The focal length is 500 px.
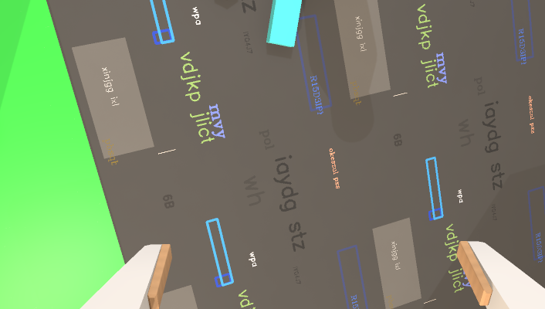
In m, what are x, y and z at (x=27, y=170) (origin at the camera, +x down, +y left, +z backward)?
(0.040, 0.621, -1.284)

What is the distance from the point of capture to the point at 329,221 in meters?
0.466

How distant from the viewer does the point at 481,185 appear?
500 millimetres

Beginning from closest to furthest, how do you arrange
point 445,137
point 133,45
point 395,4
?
point 133,45, point 395,4, point 445,137

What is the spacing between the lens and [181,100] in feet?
1.358

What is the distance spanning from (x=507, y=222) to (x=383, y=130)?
18.0 centimetres

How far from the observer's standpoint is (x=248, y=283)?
0.458 m

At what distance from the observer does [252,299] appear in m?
0.461

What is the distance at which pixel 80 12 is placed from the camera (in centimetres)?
38.4

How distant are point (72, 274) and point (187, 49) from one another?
1.136m

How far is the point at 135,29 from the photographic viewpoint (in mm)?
396

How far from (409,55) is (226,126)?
181mm

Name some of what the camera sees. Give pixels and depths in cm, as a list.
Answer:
- block [285,15]: 41.0 cm

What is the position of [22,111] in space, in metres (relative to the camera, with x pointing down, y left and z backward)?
(-0.106, 0.620, -1.257)

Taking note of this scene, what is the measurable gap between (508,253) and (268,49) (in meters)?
0.337

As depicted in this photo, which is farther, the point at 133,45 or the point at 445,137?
the point at 445,137

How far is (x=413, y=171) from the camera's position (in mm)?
478
